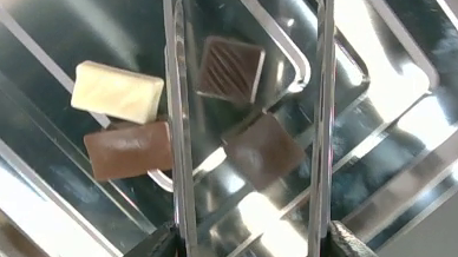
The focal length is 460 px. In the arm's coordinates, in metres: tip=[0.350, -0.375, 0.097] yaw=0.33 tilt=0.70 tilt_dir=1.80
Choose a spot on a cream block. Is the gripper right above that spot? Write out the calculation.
Cream block: pixel (110, 91)
Going straight down, the gripper lands at: (241, 186)
Gap right in the picture: about -0.056 m
Gap up in the picture: about 0.047 m
Picture right, in the arm's axes = (cos(yaw), sin(yaw)) = (cos(0.33), sin(0.33)) = (0.946, 0.324)
Picture up, in the arm's axes = (-sin(yaw), cos(yaw)) = (-0.324, 0.946)
Move = gap right * picture right + gap up * picture up = -0.056 * (0.946, 0.324) + 0.047 * (-0.324, 0.946) = (-0.068, 0.026) m
Goal = tip + move = (0.350, -0.375) + (-0.068, 0.026) = (0.282, -0.349) m
Length of the move = sqrt((-0.068)^2 + 0.026^2) = 0.073 m
Lined up (within 0.02 m)? 0.073 >= 0.02, so no
